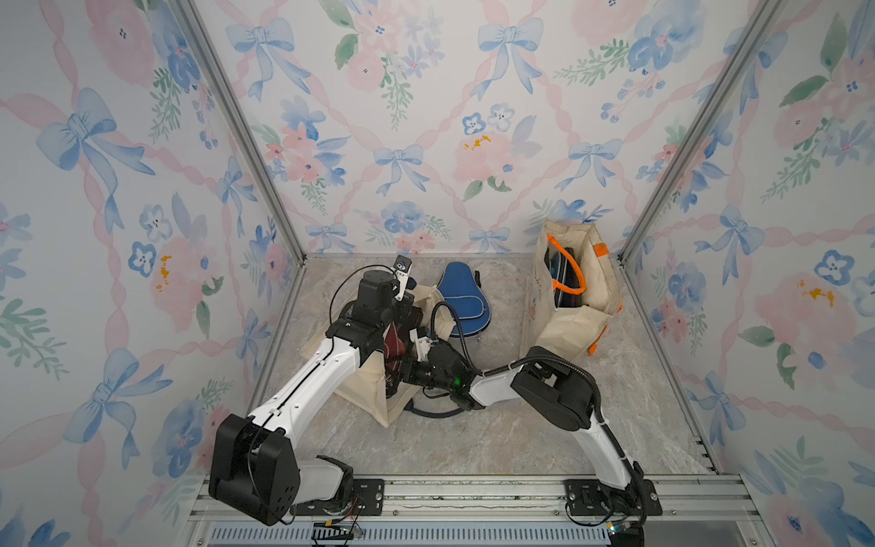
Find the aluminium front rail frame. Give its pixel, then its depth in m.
(402, 501), 0.765 m
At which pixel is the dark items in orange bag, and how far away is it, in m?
(562, 271), 0.932 m
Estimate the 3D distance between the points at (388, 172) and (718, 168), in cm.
87.1
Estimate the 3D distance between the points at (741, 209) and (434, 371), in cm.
80.5
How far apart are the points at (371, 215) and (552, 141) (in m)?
0.597
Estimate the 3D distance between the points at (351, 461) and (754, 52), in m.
1.295
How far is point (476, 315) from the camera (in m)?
1.019
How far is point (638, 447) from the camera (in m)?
0.833
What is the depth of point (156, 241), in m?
0.628
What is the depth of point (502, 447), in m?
0.828
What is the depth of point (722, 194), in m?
0.841
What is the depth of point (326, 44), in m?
0.775
